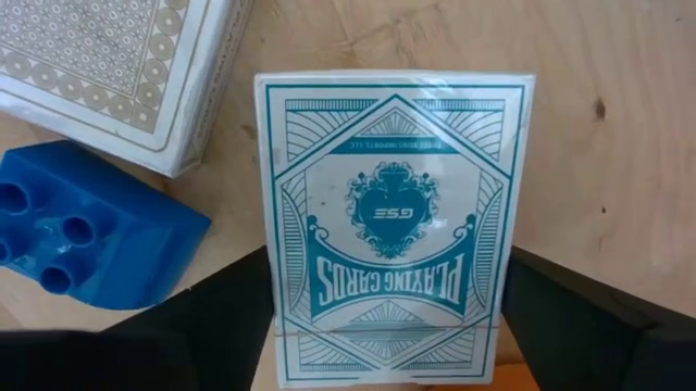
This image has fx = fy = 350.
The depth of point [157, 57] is 7.7 cm.
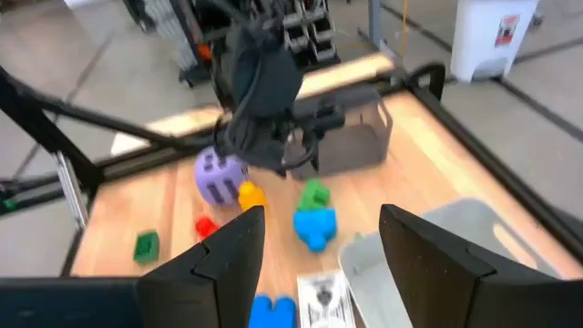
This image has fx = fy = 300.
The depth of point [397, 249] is 8.9 cm.
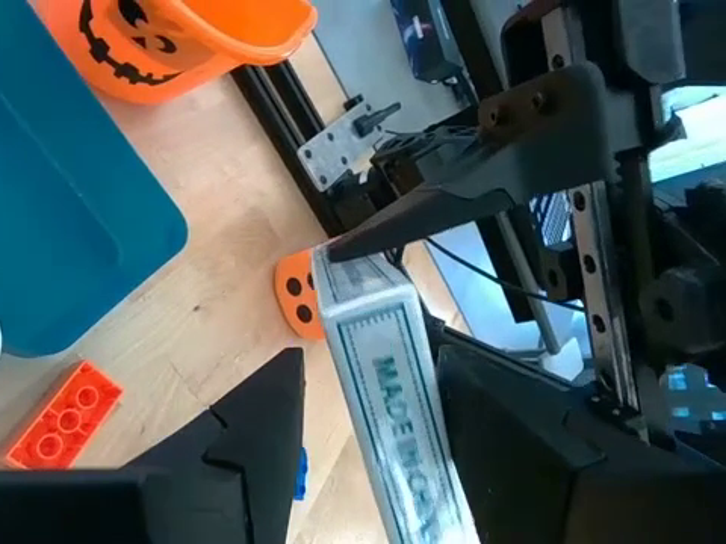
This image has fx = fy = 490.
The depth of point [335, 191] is 51.7 cm.
